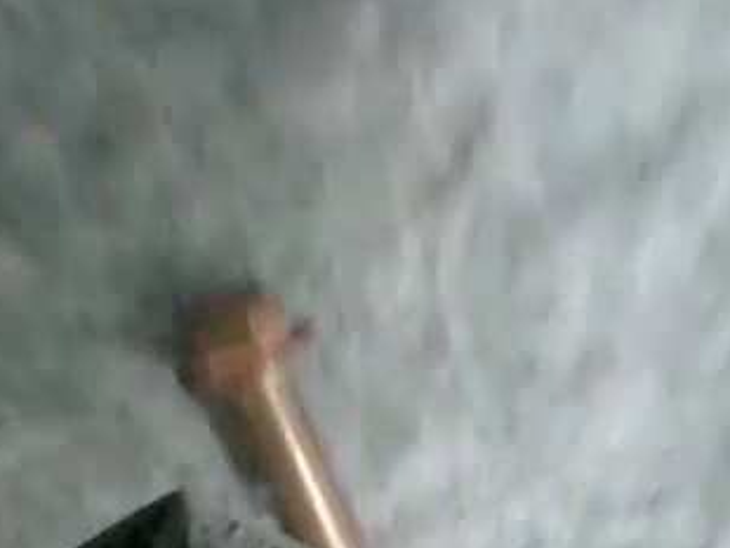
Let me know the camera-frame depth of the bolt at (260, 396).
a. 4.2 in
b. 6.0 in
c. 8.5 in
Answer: b
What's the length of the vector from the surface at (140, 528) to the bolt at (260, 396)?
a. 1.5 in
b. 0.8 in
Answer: a
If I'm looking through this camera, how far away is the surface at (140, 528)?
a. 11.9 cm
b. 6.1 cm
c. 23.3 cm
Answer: a
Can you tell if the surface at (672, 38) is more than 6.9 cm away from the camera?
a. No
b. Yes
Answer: b
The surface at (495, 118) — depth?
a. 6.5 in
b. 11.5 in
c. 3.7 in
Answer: a
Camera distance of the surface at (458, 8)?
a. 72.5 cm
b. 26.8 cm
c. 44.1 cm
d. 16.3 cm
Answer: d
